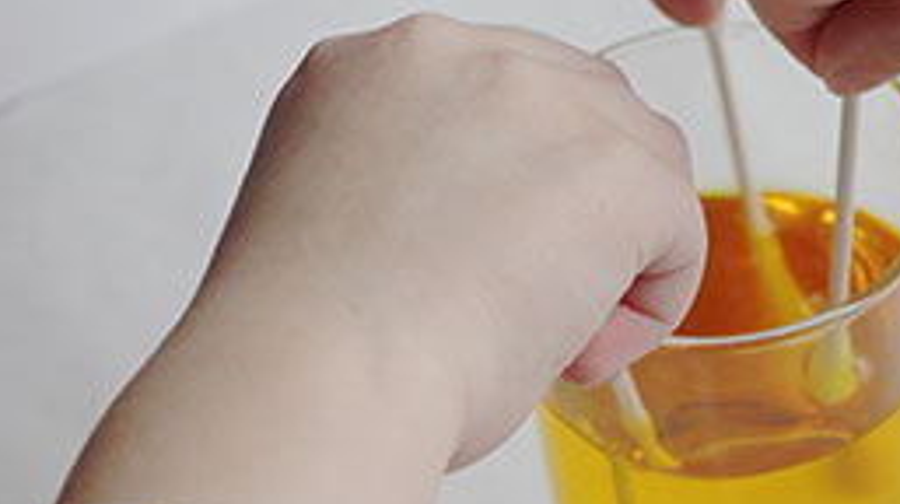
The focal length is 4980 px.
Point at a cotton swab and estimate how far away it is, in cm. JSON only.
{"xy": [754, 208], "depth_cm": 77.5}
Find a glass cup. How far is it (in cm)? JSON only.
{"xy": [772, 474], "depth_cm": 73.4}
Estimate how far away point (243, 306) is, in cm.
71.3
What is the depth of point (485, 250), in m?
0.713
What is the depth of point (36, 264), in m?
0.848
